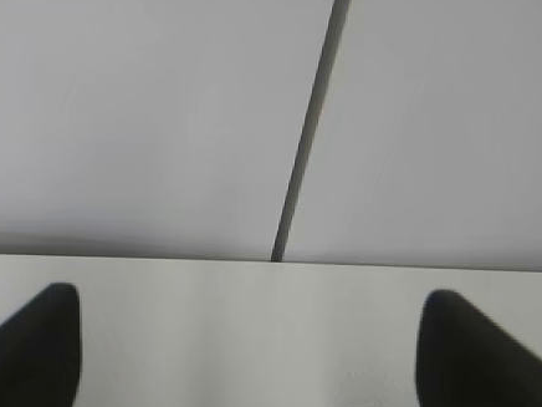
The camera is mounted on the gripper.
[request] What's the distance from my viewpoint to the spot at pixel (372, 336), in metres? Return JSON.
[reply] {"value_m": 0.423}
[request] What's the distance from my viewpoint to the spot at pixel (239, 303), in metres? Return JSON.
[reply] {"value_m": 0.424}
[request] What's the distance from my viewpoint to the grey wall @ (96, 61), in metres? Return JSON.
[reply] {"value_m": 0.311}
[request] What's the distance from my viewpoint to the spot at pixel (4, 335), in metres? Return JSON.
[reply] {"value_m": 0.094}
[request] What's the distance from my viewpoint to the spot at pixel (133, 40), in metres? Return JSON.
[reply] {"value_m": 0.301}
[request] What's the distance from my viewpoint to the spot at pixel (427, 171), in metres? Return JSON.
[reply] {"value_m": 0.397}
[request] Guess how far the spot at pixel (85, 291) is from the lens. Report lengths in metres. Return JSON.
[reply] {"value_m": 0.411}
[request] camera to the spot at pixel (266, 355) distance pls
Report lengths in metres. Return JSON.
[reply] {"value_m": 0.401}
